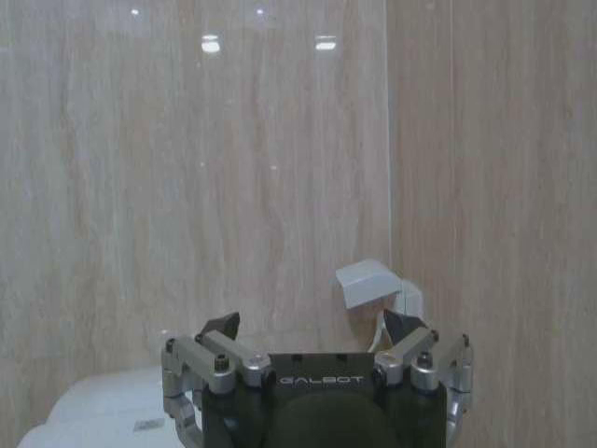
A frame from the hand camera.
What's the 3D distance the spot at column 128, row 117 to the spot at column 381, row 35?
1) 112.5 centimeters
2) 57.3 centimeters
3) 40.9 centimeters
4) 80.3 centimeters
2
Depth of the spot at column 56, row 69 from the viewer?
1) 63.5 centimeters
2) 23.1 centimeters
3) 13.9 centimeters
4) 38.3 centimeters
1
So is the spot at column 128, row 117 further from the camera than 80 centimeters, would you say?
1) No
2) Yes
1
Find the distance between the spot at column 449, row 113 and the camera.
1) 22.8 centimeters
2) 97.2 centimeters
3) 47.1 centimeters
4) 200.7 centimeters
3
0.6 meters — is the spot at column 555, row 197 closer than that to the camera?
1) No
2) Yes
2
